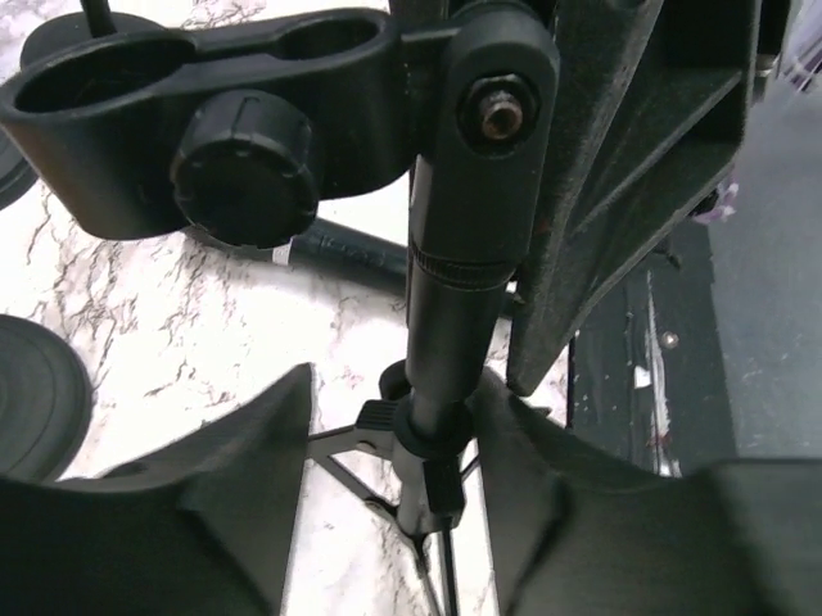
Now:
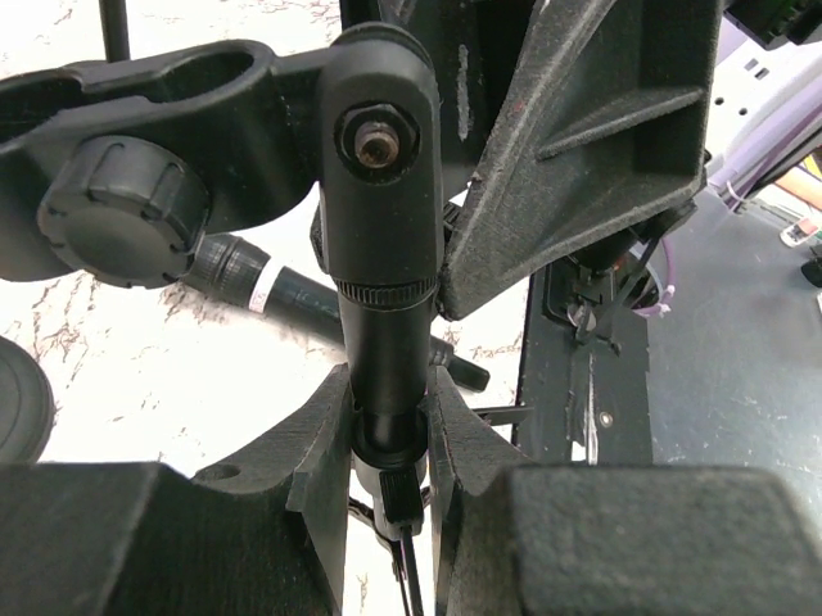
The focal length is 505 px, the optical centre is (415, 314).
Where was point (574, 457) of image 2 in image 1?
[638, 383]
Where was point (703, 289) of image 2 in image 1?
[770, 184]
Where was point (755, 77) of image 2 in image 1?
out of view
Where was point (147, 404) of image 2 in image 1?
[183, 374]
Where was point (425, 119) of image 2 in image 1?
moved
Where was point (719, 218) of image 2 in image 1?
[786, 101]
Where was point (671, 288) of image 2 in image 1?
[733, 187]
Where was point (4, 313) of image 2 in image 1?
[27, 296]
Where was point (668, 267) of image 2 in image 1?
hidden
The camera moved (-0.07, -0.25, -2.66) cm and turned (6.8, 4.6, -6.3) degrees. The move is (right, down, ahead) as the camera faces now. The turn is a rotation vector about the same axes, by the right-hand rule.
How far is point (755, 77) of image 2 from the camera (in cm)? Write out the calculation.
Same point in image 1: out of view, so can't triangulate
Estimated depth ≈ 35.8 cm
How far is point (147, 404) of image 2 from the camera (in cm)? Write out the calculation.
Same point in image 1: (183, 374)
Lens distortion: small
Corrected for the turn = (183, 374) rotated by (-6.8, -4.6, 6.3) degrees = (118, 410)
Disparity in x = 118 - 147 = -29 px
Pixels from centre = 118 - 415 = -297 px
Depth = (focal length · move right - pixels from centre · move ahead) / disparity = (505 · (-0.07) - (-297) · (-2.66)) / (-29) = (-35.35 - 790.02) / (-29) = -825.37 / (-29) = 28.5 cm
